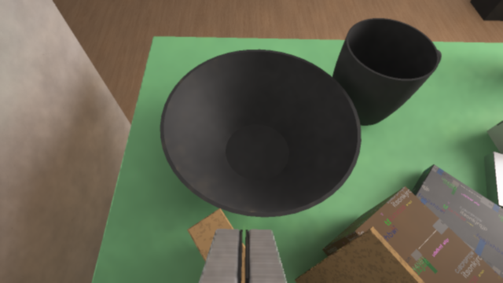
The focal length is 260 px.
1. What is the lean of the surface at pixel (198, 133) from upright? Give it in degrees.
42
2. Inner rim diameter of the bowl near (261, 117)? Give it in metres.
0.19
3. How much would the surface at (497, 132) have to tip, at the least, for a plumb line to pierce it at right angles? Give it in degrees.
90
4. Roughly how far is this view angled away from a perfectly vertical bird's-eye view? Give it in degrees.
30
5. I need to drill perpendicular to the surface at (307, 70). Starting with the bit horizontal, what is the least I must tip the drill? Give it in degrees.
24
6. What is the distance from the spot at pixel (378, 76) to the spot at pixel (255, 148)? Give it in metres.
0.15
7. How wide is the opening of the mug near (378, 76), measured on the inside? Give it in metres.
0.10
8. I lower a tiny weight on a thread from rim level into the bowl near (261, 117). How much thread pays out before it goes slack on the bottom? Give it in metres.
0.07
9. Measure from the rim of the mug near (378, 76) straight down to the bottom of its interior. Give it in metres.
0.09
